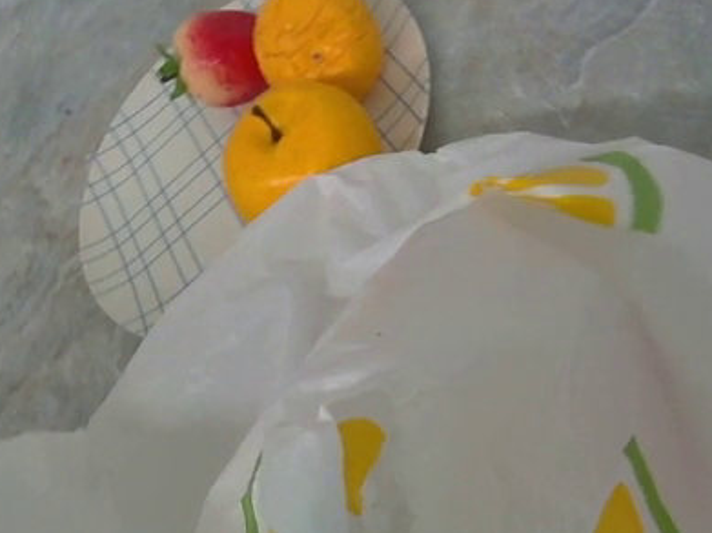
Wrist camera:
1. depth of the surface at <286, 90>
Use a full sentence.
The distance from the camera to the surface at <286, 90> is 336 mm.
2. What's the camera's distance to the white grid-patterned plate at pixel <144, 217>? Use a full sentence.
The estimated depth of the white grid-patterned plate at pixel <144, 217> from the camera is 459 mm.
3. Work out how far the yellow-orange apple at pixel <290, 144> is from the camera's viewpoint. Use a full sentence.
Along the camera's viewing axis, the yellow-orange apple at pixel <290, 144> is 322 mm out.
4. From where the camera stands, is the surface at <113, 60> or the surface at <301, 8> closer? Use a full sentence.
Weighing the surface at <113, 60> against the surface at <301, 8> for camera distance, the nearer is the surface at <301, 8>.
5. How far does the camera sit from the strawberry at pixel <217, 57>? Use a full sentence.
Looking through the camera, the strawberry at pixel <217, 57> is about 420 mm away.
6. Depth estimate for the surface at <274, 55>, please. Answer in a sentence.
The distance between the camera and the surface at <274, 55> comes out to 378 mm.
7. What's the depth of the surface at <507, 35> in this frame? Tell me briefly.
The depth of the surface at <507, 35> is 387 mm.
